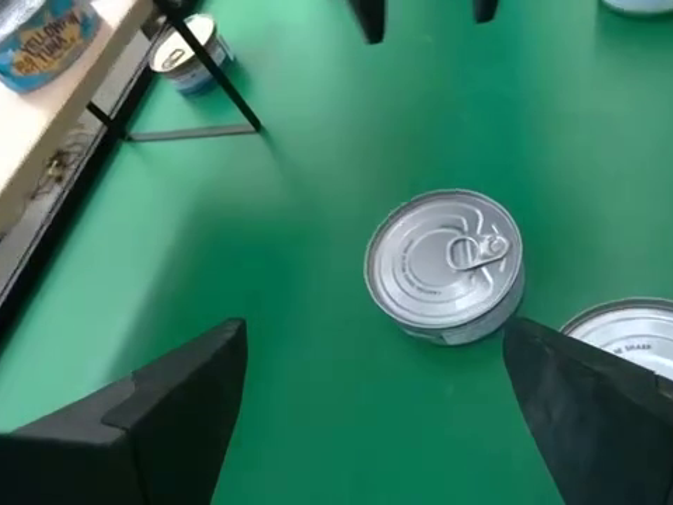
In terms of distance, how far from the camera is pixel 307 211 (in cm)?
34.9

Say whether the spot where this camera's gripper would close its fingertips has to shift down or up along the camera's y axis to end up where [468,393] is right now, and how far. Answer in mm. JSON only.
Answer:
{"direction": "down", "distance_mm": 53}

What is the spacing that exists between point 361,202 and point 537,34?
0.185m

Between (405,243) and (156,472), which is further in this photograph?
(405,243)

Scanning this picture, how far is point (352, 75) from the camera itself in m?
0.409

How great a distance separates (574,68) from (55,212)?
1.647 ft

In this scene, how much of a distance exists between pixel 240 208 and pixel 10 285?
264 millimetres

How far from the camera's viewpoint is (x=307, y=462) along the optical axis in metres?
0.253

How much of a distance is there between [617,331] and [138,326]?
1.089 feet

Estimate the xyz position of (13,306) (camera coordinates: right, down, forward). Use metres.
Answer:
(-0.323, 0.054, 0.448)

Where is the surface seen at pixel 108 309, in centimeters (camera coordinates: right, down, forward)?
(-19.8, 4.9, 39.2)

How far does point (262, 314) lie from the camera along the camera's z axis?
319 mm

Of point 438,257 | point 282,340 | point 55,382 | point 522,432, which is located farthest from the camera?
point 55,382

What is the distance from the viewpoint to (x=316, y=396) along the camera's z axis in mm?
271

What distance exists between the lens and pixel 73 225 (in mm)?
485

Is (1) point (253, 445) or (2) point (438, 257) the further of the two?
(1) point (253, 445)

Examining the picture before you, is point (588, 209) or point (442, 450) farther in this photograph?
point (588, 209)

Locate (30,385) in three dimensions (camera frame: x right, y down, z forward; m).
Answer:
(-0.265, 0.115, 0.387)

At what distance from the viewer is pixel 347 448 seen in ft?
0.814

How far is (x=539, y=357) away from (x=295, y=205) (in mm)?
285

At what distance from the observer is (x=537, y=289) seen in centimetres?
24.7

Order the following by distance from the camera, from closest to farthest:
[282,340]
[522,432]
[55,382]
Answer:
[522,432]
[282,340]
[55,382]

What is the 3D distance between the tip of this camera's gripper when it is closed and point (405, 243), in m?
0.155

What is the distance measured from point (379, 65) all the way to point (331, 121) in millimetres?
68

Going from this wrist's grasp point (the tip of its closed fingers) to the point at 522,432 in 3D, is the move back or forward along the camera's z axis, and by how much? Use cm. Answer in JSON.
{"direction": "forward", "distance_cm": 10.8}

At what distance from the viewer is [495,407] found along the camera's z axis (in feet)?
0.745

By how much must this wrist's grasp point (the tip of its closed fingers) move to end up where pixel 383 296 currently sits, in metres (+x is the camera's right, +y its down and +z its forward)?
(0.016, 0.004, 0.140)
